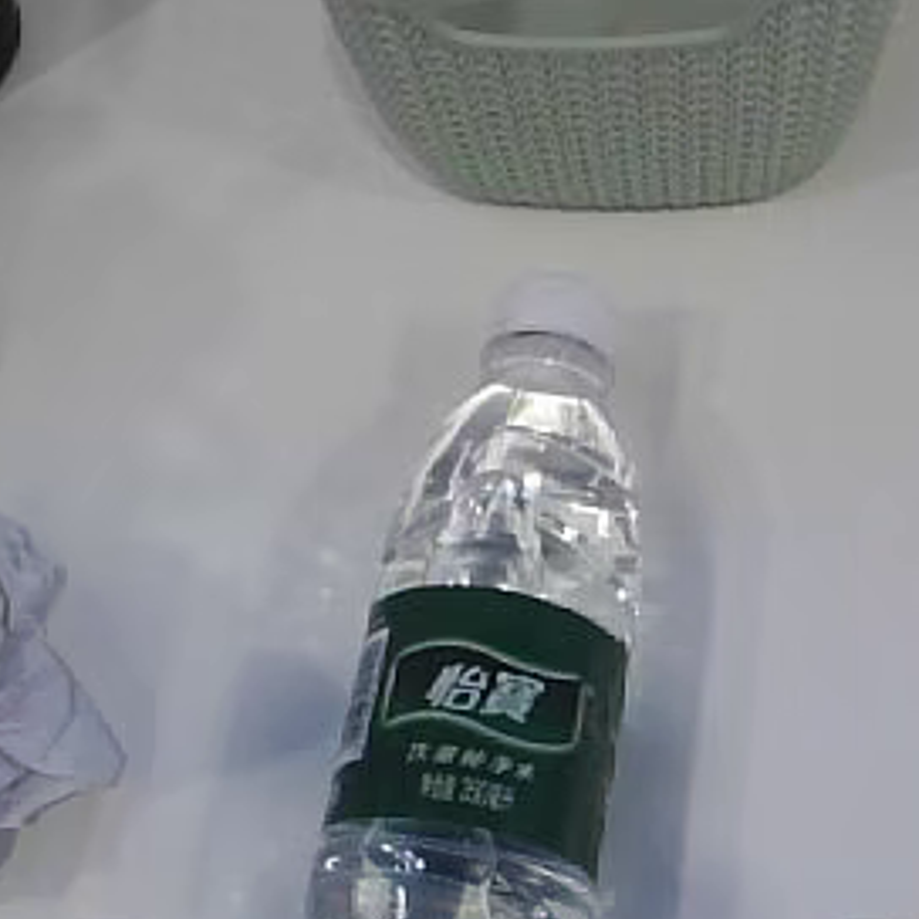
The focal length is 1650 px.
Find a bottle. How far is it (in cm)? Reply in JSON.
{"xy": [454, 900], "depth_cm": 33.0}
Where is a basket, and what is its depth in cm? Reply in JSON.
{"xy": [565, 45], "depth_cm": 38.8}
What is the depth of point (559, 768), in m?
0.343
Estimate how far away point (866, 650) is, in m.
0.396
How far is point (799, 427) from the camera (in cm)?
42.5
